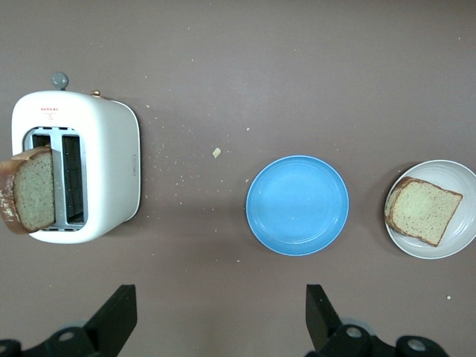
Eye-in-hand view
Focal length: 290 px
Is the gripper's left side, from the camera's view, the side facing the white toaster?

Yes.

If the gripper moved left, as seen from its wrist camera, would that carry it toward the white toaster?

Yes.

